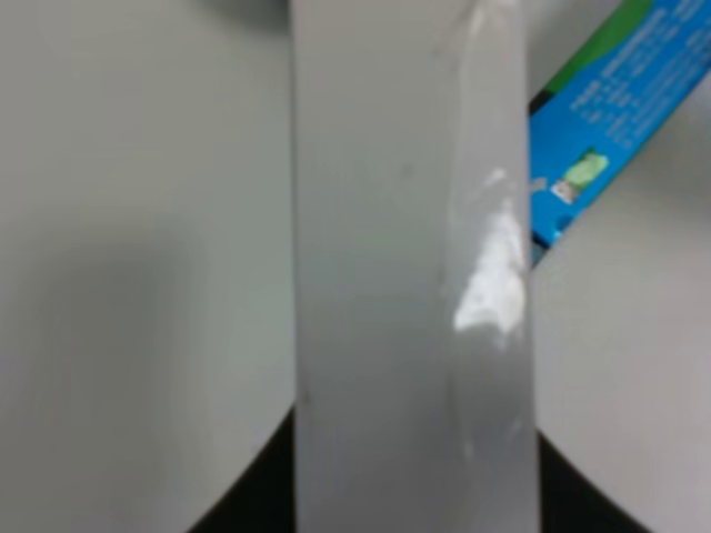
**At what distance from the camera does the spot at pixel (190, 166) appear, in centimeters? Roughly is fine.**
Roughly 26 centimeters from the viewpoint.

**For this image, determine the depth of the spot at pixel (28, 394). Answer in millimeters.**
I'd say 234 millimeters.

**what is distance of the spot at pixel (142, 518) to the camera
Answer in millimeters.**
The spot at pixel (142, 518) sits about 223 millimeters away.

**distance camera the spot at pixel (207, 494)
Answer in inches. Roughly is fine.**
That's 9 inches.

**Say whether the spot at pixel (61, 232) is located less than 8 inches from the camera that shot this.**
No.

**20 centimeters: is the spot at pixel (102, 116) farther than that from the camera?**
Yes.

